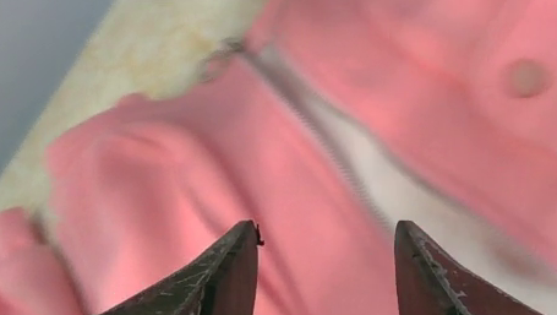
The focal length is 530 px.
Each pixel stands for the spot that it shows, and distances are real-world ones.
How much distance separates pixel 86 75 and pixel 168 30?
98 mm

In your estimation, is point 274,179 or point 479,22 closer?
point 479,22

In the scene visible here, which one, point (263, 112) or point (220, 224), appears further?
point (263, 112)

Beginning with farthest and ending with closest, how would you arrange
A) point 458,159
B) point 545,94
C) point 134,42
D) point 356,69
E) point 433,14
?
point 134,42 > point 356,69 > point 433,14 > point 458,159 > point 545,94

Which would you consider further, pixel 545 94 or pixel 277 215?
pixel 277 215

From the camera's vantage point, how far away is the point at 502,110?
21.5 centimetres

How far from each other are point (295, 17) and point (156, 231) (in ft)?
0.511

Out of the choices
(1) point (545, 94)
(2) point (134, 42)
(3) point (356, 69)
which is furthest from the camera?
(2) point (134, 42)

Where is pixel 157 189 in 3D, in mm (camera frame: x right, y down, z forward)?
(-66, 18, 301)

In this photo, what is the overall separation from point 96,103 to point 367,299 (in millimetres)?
312

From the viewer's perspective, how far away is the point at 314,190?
0.891ft

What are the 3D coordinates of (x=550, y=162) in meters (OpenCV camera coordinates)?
(0.111, 0.002, 0.204)

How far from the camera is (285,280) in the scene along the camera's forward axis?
25.4cm

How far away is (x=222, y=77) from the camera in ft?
1.151

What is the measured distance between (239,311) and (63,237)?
238mm

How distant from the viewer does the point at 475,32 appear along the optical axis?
0.246 m

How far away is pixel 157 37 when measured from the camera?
43.2cm

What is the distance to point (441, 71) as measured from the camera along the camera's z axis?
0.836ft

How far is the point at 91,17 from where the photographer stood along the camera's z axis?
53.3cm

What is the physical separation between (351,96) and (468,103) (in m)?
0.069

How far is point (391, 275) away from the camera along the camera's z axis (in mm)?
231

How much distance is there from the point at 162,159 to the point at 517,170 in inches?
7.44

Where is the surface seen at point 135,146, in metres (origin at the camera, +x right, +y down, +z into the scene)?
(-0.080, -0.006, 0.313)
